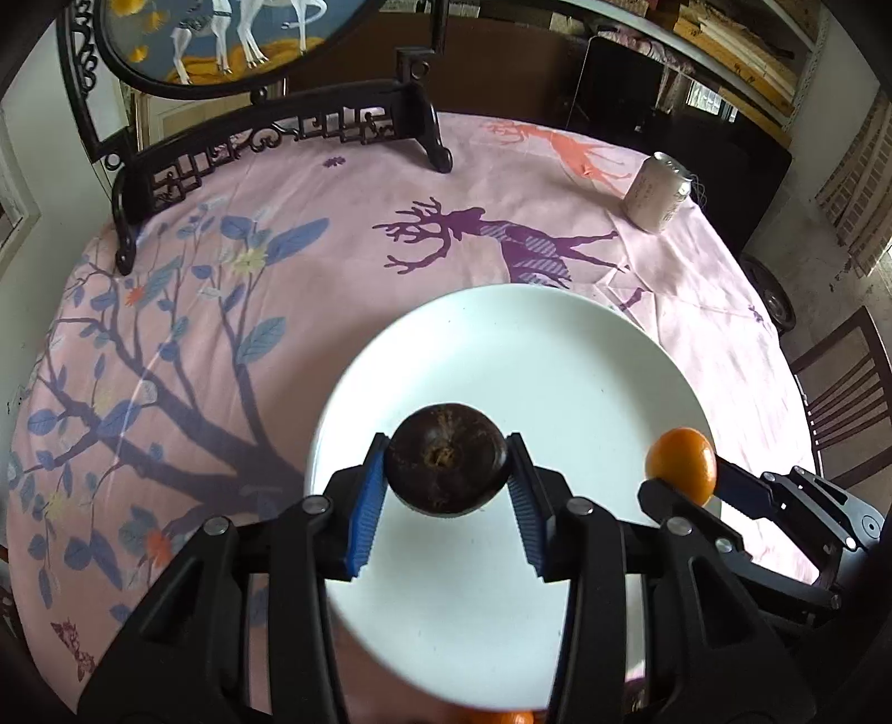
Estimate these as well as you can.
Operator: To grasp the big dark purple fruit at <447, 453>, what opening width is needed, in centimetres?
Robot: 3.9 cm
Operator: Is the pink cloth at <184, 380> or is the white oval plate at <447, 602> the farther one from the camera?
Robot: The pink cloth
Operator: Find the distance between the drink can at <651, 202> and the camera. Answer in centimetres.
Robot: 31.2 cm
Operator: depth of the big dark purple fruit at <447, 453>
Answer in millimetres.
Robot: 106 mm
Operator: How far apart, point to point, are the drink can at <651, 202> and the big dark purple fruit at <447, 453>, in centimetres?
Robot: 37.3 cm
